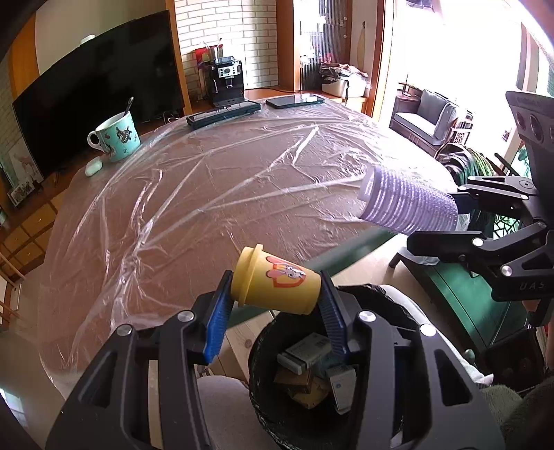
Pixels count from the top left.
Point 169,63 closer than 60 cm to the lens? Reply YES or NO.
Answer: NO.
How far does the camera sit from point 127,164, in centimeters? Leave out the unit.
Answer: 31.2
Say the depth of point 290,140. In centimeters, please. Leave out the unit.
Answer: 32.8
From the camera, how far is point 172,88, in centimeters? Leave out the unit.
Answer: 101.2
In terms of distance to the camera, which is greater: point 393,89 or point 256,170?
Answer: point 393,89
What's the distance from my viewpoint to point 316,406, in centimeters? Leave out the unit.
Answer: 28.8
If I drew a straight line from point 172,88 to point 290,140, how long would it be, in centimeters? Leave out the unit.
Answer: 119.6
distance point 169,63 and point 256,170
In centimeters, please. Leave out the unit.
Answer: 124.0
